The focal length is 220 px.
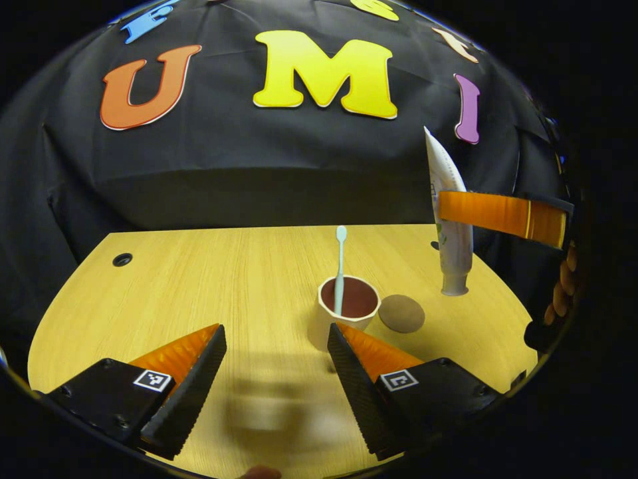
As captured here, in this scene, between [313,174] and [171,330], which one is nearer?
[171,330]

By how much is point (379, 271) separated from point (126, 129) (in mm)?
702

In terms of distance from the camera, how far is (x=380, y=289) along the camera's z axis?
1.304ft

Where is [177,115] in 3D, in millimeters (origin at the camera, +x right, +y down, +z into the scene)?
(-289, -317, 311)

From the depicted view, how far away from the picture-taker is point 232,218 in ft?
1.61

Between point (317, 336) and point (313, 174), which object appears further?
point (313, 174)

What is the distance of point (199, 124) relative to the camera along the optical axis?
0.34 meters

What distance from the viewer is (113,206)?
36.5 cm

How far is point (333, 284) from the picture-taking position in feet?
0.87

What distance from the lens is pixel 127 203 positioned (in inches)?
14.82

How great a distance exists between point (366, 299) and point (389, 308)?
12.8 cm

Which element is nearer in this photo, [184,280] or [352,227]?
[184,280]

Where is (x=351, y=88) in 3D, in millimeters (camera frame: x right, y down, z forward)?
(101, -404, 383)

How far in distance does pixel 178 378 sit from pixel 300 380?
20.6 centimetres

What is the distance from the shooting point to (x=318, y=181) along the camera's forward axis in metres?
0.49

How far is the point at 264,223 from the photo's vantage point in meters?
0.52

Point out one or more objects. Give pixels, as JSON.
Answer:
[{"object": "toothbrush", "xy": [339, 267]}, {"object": "cup", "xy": [345, 310]}]

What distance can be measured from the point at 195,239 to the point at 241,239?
0.12 m
